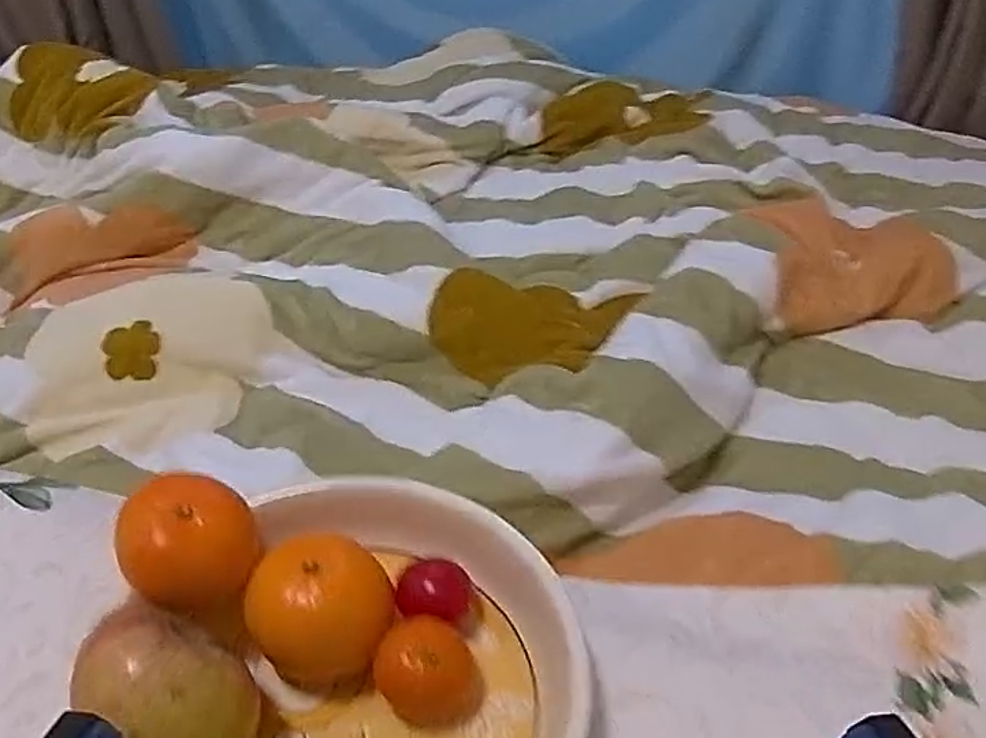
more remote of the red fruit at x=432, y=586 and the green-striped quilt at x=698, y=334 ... green-striped quilt
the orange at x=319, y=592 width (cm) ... 5.4
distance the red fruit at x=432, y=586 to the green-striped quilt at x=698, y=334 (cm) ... 43.1
